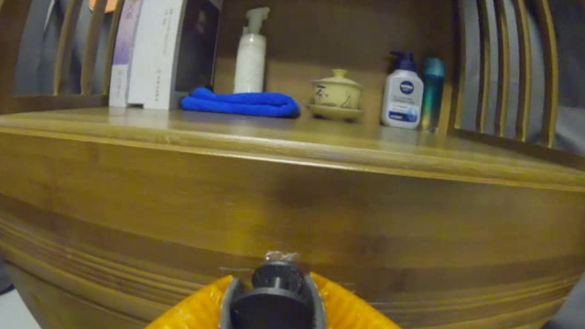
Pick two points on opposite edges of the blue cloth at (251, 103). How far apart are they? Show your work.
True size ~ 13.9 cm
Opposite edges: (184, 98), (298, 107)
Apparent size = sqrt((298 - 184)**2 + (107 - 98)**2) = 114 px
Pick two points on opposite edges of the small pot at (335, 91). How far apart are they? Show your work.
True size ~ 6.7 cm
Opposite edges: (313, 85), (361, 91)
Apparent size = sqrt((361 - 313)**2 + (91 - 85)**2) = 48 px
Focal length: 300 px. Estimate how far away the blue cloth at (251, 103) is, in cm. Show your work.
Distance from the camera = focal length * true size / apparent size = 300 * 13.9 / 114 = 36.6 cm
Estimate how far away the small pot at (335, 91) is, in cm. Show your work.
Distance from the camera = focal length * true size / apparent size = 300 * 6.7 / 48 = 41.9 cm
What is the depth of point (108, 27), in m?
0.317
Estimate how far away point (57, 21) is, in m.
0.735
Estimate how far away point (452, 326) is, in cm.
15.1
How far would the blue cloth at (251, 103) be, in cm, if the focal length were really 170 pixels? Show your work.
Distance from the camera = focal length * true size / apparent size = 170 * 13.9 / 114 = 20.7 cm
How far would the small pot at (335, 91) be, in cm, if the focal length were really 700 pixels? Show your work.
Distance from the camera = focal length * true size / apparent size = 700 * 6.7 / 48 = 97.7 cm
